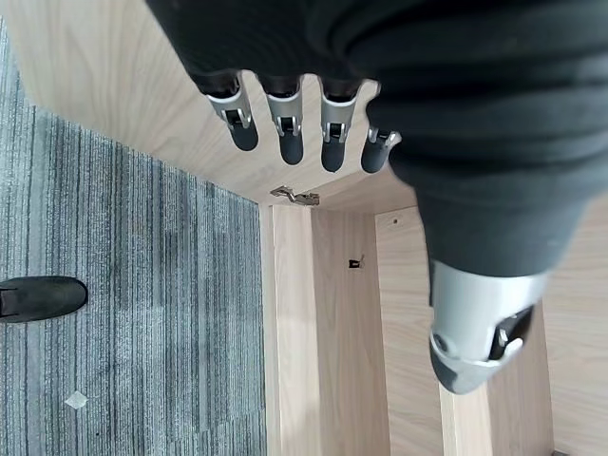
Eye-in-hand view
Which one's nearer, the point at (180, 162) or the point at (195, 51)? Use a full sentence.

Out of the point at (180, 162) and the point at (195, 51), closest to the camera is the point at (195, 51).

Give the depth of the point at (50, 408) relative to the camera. Use a full sentence.

Relative to the camera, the point at (50, 408) sits at a depth of 45.9 cm.

What's the range from the camera to the point at (268, 414)? Use a full sentence.

Seen from the camera, the point at (268, 414) lies at a depth of 65.1 cm.

Say the depth of the point at (29, 66). Use a full sentence.

In this image, the depth of the point at (29, 66) is roughly 35.9 cm.

Okay, how far behind the point at (541, 389) does the point at (189, 336) sit? Use a full sentence.

The distance from the camera to the point at (189, 336) exceeds that to the point at (541, 389) by 11.1 cm.

